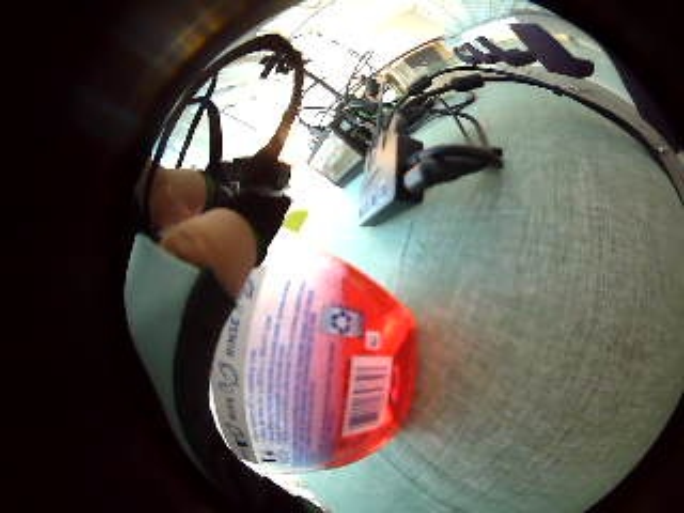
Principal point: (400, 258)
The spot at pixel (364, 229) appears at a camera distance of 7 inches.
The spot at pixel (484, 208) appears at a camera distance of 3 inches.
The spot at pixel (452, 249) appears at a camera distance of 4 inches.
The spot at pixel (392, 289) appears at a camera distance of 5 inches.
